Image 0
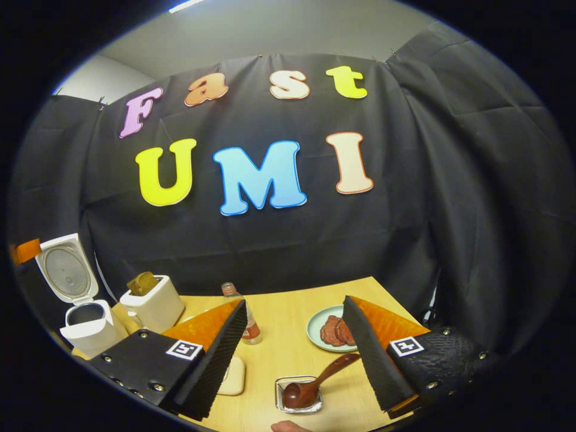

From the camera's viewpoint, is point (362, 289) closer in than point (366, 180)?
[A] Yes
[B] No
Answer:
[A]
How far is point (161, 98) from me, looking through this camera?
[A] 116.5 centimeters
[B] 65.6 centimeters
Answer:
[B]
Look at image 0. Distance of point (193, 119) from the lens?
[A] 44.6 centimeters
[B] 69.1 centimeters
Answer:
[B]
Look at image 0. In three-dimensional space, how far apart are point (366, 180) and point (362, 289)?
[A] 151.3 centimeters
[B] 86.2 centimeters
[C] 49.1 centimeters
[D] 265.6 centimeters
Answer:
[C]
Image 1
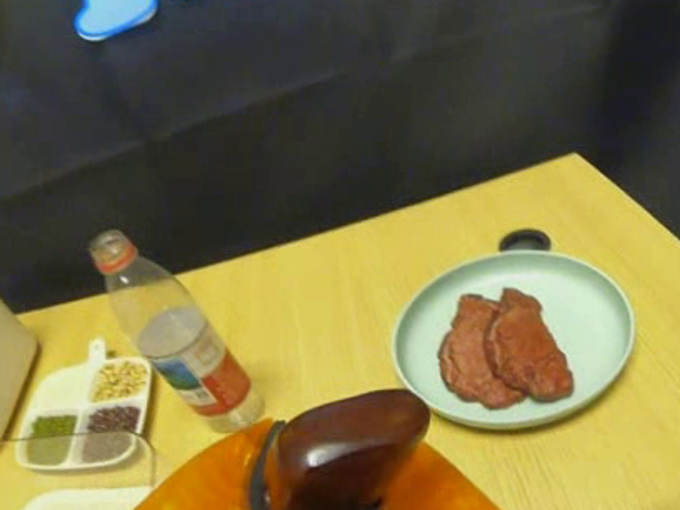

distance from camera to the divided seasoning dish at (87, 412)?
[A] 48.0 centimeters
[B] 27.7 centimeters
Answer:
[A]
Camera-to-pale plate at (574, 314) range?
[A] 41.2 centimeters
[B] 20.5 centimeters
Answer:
[A]
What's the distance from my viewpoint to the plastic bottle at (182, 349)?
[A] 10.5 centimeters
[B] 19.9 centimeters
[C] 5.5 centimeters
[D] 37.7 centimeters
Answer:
[D]
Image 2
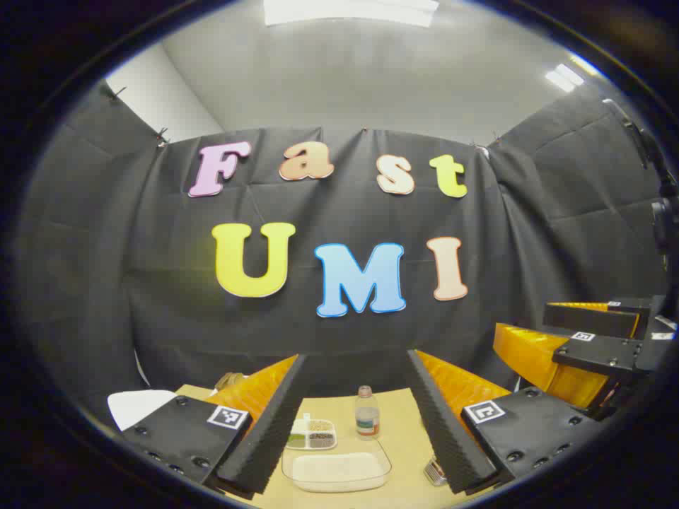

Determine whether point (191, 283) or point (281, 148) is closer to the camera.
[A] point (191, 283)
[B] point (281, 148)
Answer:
[A]
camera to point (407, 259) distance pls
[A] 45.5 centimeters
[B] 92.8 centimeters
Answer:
[B]
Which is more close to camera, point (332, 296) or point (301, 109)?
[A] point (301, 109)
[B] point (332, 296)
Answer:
[B]
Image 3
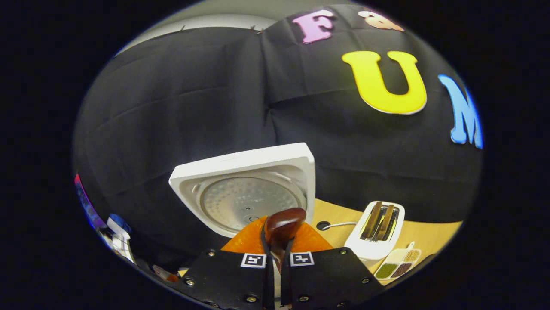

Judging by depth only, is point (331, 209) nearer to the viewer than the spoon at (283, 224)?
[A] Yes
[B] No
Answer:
[B]
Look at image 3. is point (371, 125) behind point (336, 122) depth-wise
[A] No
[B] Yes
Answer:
[A]
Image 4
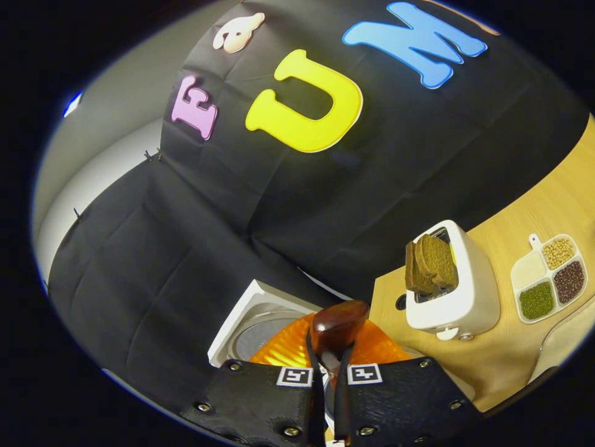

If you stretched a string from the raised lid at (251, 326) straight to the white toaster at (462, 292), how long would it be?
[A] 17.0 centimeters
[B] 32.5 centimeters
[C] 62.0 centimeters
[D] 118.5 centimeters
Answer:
[B]
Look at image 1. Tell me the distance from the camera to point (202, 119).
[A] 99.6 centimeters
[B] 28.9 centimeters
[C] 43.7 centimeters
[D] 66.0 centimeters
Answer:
[D]
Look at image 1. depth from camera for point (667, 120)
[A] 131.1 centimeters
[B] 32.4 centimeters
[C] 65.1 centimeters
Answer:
[C]
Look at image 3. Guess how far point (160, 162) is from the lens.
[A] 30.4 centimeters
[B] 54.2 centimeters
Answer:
[B]
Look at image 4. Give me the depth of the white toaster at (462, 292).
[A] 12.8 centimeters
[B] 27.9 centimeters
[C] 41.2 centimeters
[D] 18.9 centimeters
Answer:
[D]
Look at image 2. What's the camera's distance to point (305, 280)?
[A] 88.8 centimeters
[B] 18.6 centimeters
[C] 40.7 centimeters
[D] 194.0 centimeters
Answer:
[A]
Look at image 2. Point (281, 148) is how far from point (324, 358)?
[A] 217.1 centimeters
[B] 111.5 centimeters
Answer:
[B]
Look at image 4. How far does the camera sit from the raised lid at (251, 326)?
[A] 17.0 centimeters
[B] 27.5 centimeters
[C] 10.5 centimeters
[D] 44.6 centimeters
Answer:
[B]
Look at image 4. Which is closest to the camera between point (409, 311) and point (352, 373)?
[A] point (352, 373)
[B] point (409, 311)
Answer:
[A]
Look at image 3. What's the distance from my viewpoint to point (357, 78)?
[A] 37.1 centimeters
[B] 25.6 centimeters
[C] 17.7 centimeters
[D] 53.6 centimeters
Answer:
[A]
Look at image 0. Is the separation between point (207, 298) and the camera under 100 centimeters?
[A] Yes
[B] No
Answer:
[A]
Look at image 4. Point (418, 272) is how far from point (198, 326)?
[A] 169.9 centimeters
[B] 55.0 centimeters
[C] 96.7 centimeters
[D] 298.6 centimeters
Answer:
[C]
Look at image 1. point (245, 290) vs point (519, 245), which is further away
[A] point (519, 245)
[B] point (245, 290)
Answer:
[B]
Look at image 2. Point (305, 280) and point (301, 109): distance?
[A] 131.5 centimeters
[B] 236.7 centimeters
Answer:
[B]
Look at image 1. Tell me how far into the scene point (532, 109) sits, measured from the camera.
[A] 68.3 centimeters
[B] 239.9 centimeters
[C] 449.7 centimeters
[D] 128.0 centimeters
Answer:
[A]
